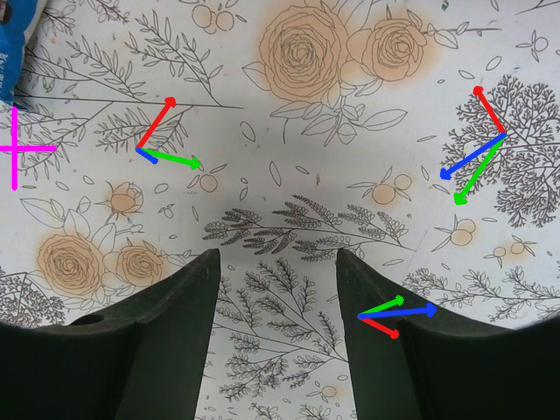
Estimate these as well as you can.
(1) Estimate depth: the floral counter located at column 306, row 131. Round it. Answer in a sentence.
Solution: Measured from the camera, the floral counter located at column 306, row 131 is 0.17 m away.
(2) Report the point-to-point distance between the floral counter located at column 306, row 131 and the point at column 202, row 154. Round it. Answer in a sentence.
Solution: The Euclidean distance from the floral counter located at column 306, row 131 to the point at column 202, row 154 measures 0.05 m.
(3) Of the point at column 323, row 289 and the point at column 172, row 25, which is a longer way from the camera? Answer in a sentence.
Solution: Ranking the point at column 323, row 289 and the point at column 172, row 25 by depth, the farther comes out as the point at column 323, row 289.
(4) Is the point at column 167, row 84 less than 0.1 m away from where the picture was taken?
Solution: no
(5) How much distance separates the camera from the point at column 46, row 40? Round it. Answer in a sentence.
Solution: From the viewpoint of this photo, the point at column 46, row 40 is 0.16 m away.
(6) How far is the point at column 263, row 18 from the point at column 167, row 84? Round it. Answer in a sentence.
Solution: The point at column 263, row 18 and the point at column 167, row 84 are 0.05 m apart.
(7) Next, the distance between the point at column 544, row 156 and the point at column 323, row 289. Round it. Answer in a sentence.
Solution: Going straight from the point at column 544, row 156 to the point at column 323, row 289 covers 0.13 m.
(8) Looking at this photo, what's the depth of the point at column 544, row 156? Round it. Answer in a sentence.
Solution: The camera is separated from the point at column 544, row 156 by 0.16 m.
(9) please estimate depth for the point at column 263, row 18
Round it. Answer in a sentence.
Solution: The estimated depth of the point at column 263, row 18 from the camera is 0.15 m.
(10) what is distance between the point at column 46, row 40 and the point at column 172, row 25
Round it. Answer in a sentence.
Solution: The distance of the point at column 46, row 40 from the point at column 172, row 25 is about 0.06 m.
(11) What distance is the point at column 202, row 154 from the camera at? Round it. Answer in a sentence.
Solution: The point at column 202, row 154 has a depth from the camera of 0.17 m.
